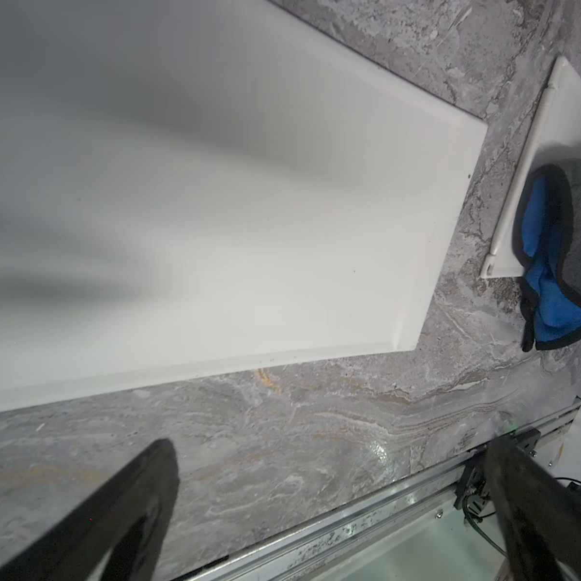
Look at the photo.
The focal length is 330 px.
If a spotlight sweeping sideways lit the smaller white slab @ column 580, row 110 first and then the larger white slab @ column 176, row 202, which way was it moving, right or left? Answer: left
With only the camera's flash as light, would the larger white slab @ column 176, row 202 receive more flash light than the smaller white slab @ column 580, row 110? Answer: yes
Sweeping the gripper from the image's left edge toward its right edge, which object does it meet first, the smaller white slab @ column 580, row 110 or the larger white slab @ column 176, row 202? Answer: the larger white slab
